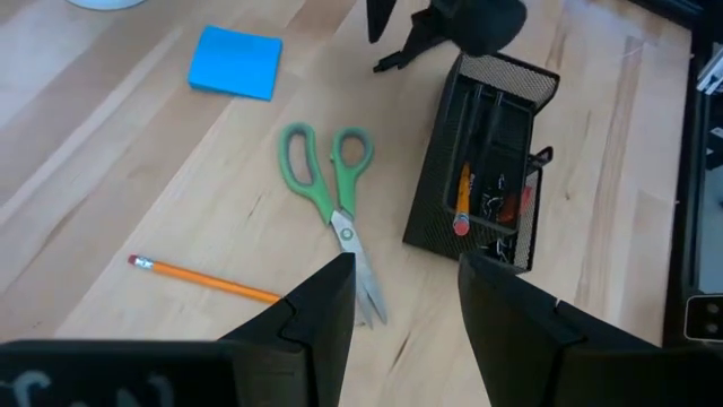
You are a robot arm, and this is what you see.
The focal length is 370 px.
How far does the organizer at (482, 170) sit from the pencil at (203, 277), in cm? Digits only.
25.3

From the camera's point of view, is the surface at (583, 226) more than 60 centimeters away? (yes/no)
No

What's the 3D distance the scissors at (347, 234) to the surface at (583, 226), in cm? Digits only.
24.5

